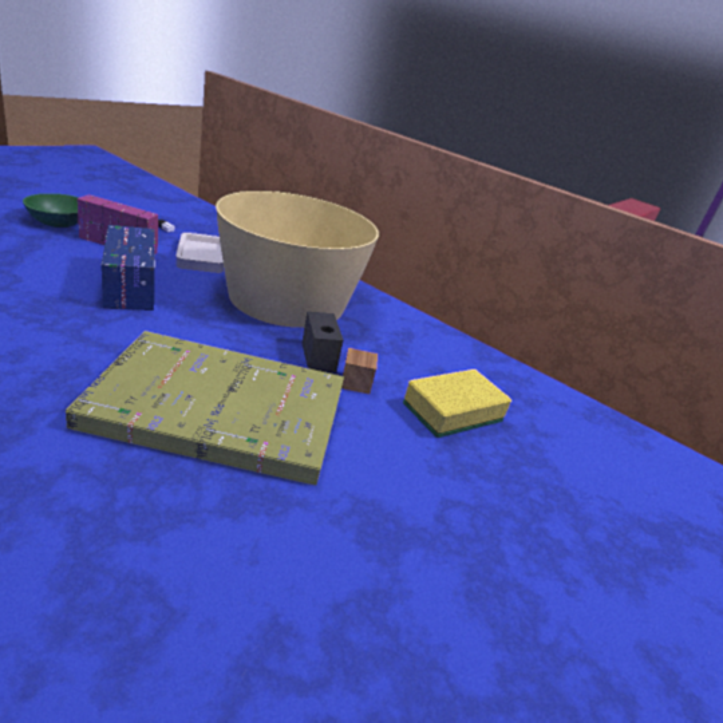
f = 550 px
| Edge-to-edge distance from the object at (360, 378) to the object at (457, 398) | 4 cm |
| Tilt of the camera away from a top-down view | 60 deg |
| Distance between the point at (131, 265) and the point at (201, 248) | 22 cm |
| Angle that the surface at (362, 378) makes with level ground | 90 deg |
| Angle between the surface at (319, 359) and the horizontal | 90 deg |
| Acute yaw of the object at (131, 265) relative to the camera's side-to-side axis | 72 deg |
